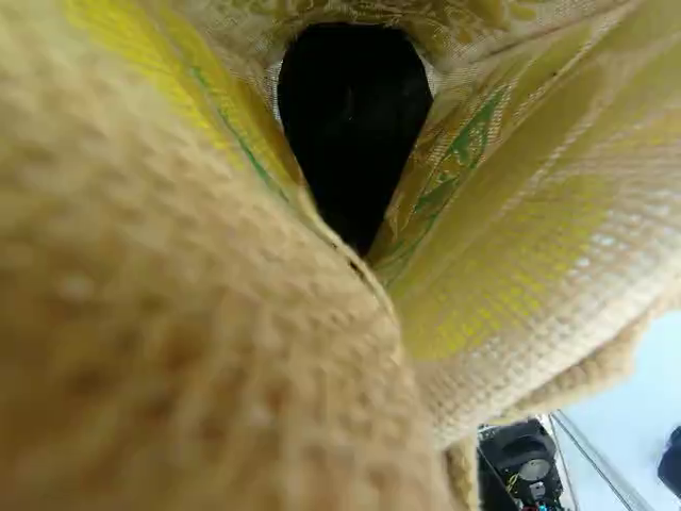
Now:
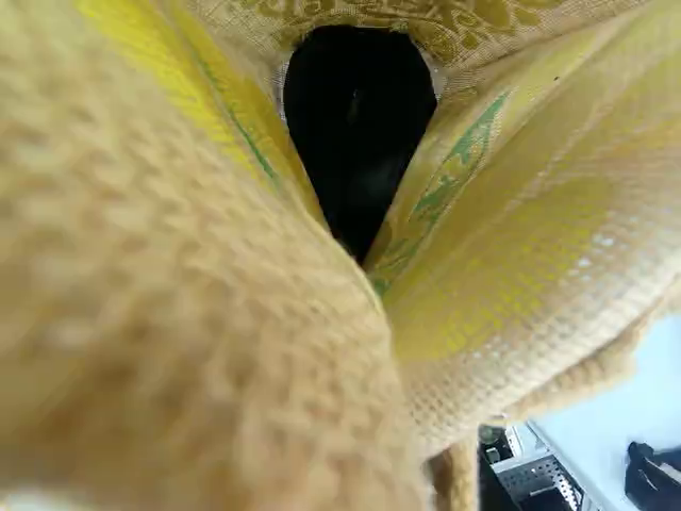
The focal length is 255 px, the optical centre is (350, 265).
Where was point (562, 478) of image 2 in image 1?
out of view
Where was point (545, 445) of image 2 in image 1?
out of view
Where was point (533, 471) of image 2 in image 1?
out of view
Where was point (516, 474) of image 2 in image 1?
out of view
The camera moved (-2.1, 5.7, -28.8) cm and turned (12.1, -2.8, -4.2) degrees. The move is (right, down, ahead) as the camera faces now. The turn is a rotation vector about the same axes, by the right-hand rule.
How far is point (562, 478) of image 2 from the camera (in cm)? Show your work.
In image 1: out of view, so can't triangulate
Depth by eye ~ 42.6 cm
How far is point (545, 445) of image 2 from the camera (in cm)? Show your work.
In image 1: out of view, so can't triangulate
Depth by eye ~ 45.4 cm
